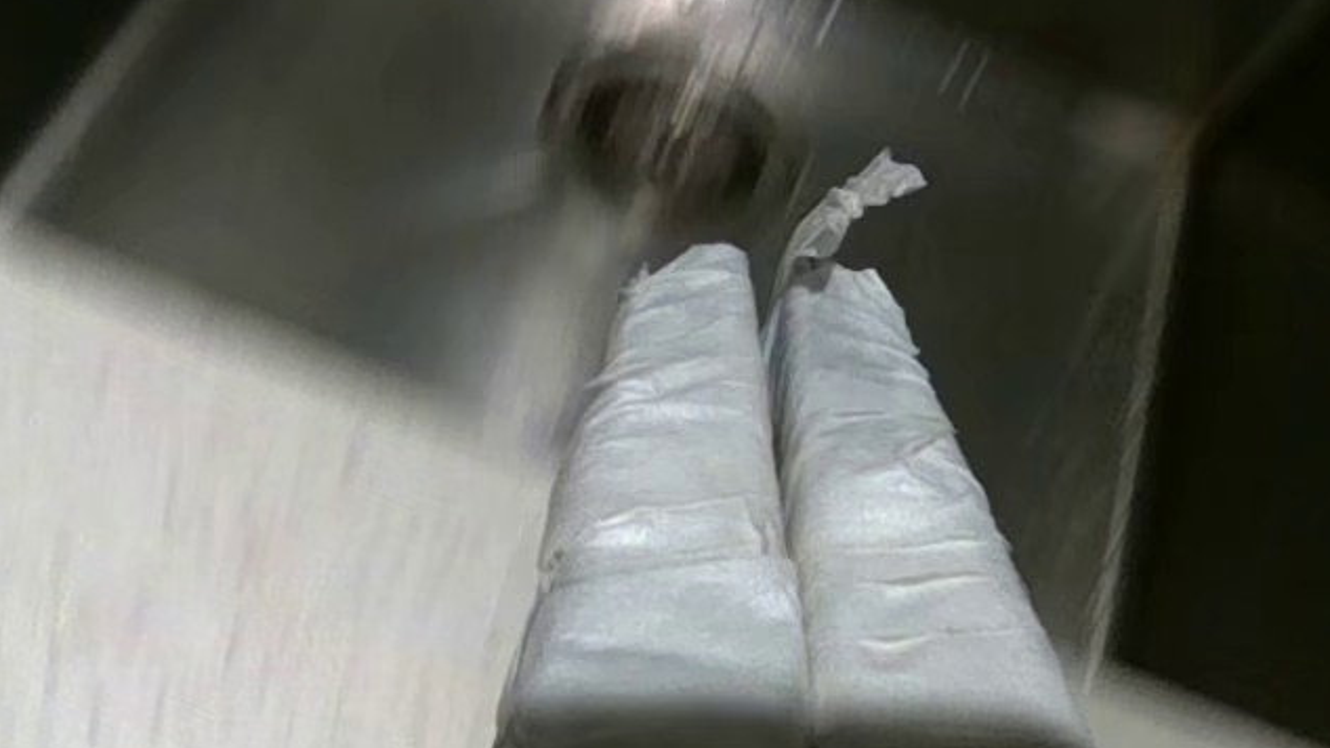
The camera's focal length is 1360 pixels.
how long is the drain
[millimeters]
My estimate is 114 millimetres.
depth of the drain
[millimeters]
605 millimetres or so.
